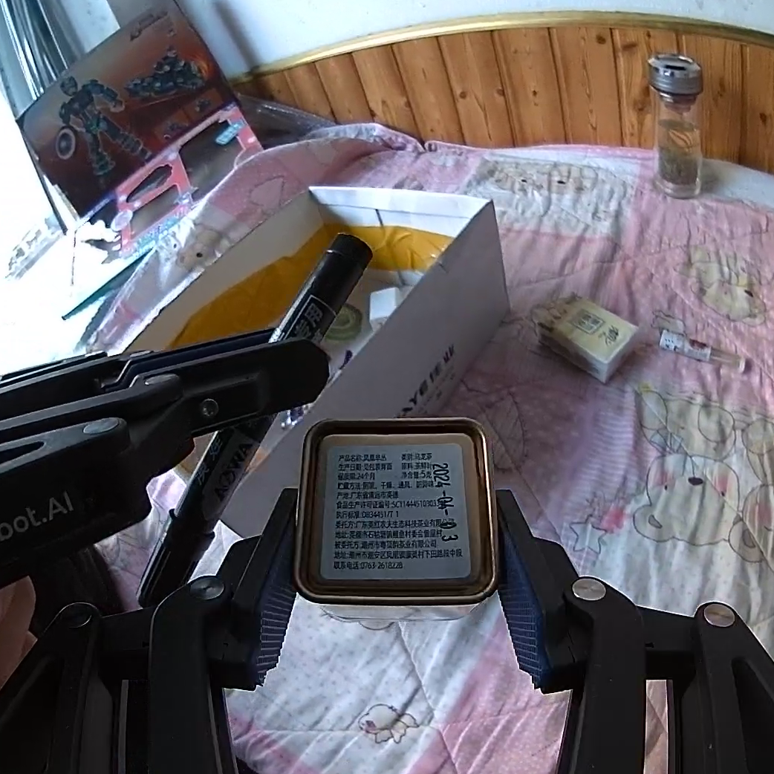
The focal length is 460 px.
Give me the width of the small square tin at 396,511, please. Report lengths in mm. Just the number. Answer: 47
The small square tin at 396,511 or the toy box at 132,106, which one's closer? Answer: small square tin
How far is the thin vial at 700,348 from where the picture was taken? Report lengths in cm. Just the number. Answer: 32.6
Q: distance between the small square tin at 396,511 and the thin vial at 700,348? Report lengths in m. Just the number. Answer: 0.348
